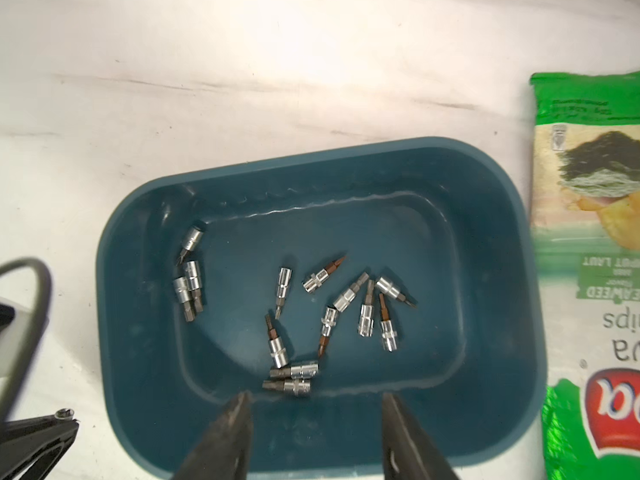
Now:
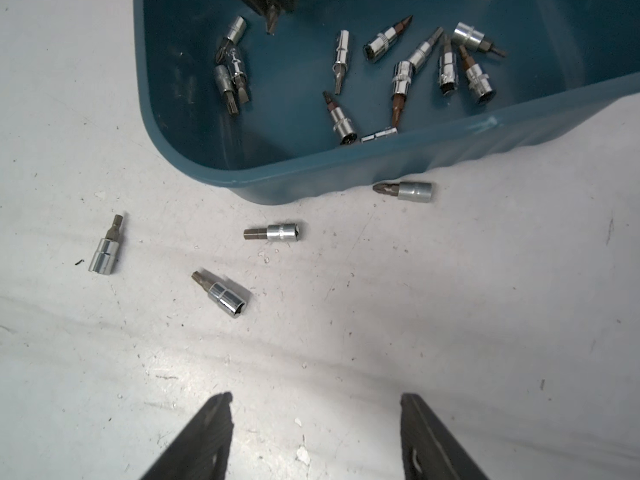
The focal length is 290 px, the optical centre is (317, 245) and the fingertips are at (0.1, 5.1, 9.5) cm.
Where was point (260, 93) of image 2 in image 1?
[213, 299]
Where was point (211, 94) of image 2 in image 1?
[170, 298]
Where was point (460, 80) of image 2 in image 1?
[376, 324]
